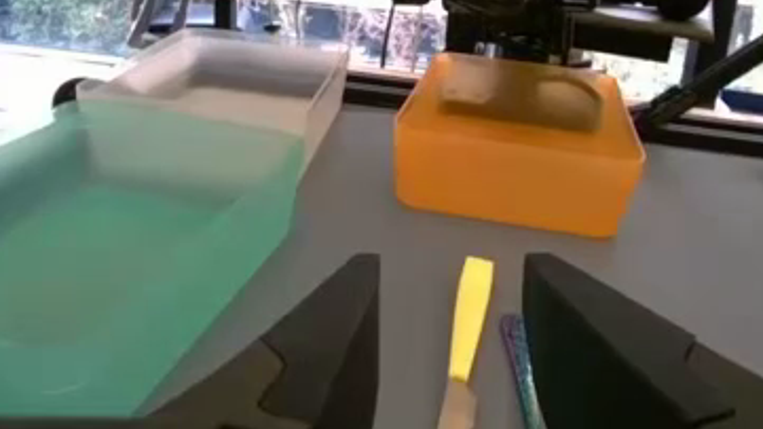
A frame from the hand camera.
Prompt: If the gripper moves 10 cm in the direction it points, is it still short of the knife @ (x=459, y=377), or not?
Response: Yes

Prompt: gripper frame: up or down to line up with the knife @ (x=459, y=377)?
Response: Down

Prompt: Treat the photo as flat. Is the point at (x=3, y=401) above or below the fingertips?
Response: Below

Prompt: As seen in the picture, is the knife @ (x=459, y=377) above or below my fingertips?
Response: Below

